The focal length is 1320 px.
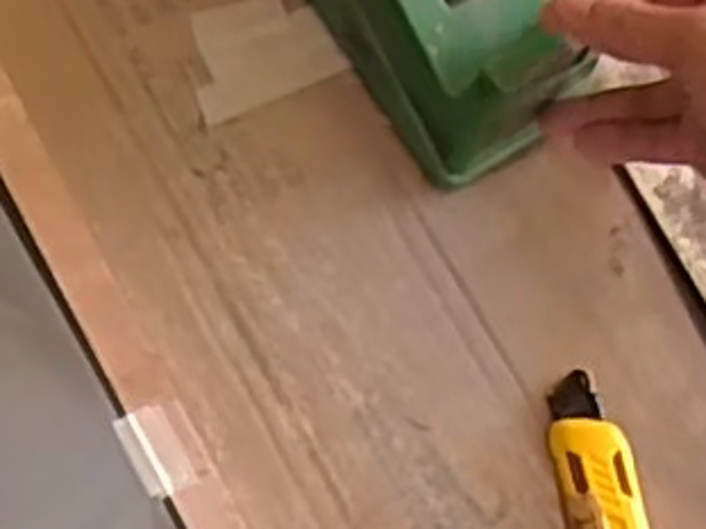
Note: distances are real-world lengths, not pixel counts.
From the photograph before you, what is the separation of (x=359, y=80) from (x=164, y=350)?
151 mm

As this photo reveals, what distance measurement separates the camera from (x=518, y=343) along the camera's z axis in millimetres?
580

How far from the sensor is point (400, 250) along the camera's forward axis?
0.588m

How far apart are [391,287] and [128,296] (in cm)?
11.6

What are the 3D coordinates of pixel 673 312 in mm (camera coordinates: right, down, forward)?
(139, 21, 586)

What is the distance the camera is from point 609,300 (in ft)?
1.918

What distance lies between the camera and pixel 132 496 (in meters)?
0.542

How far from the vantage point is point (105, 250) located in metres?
0.577

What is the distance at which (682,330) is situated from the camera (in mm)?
584

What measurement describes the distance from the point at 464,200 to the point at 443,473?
122 millimetres

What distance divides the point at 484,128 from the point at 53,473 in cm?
22.9

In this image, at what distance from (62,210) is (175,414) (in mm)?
105

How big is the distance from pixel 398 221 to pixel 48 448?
18.3 cm

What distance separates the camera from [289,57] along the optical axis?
606 millimetres

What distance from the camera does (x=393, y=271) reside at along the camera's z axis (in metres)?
0.586

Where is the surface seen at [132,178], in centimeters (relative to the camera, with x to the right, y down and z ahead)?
(-9.8, -3.9, 58.6)

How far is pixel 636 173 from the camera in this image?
23.89 inches

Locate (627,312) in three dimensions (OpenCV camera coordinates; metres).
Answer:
(0.119, 0.021, 0.583)
